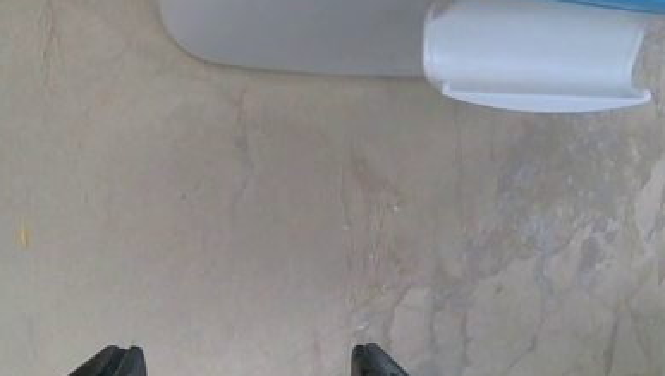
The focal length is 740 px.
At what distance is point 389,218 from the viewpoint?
1.223 feet

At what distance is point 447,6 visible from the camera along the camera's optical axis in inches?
8.78

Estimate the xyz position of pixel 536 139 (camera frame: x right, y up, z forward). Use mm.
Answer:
(111, 26, 416)

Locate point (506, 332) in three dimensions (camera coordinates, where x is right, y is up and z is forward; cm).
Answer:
(9.1, -7.7, 39.5)

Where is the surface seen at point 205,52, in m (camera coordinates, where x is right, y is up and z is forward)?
(-0.057, 0.060, 0.331)

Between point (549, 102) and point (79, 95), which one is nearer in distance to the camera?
point (549, 102)

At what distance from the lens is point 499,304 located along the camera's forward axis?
1.296 ft

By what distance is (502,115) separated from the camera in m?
0.408

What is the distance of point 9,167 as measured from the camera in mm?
301

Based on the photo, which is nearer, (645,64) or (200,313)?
(200,313)

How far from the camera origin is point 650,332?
1.432 feet

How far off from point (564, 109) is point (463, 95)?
0.039 m

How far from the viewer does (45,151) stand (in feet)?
1.010

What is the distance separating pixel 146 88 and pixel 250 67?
0.165ft

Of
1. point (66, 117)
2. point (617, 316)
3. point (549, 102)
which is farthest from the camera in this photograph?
point (617, 316)

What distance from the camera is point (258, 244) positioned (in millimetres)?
343

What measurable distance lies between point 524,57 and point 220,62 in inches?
6.09

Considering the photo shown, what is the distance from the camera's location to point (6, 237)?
0.975ft

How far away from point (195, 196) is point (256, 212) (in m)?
0.030

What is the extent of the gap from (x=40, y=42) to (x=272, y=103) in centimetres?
10.7

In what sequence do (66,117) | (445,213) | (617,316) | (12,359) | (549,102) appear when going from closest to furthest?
(549,102)
(12,359)
(66,117)
(445,213)
(617,316)

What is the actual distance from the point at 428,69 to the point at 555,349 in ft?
0.780

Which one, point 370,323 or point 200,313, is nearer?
point 200,313
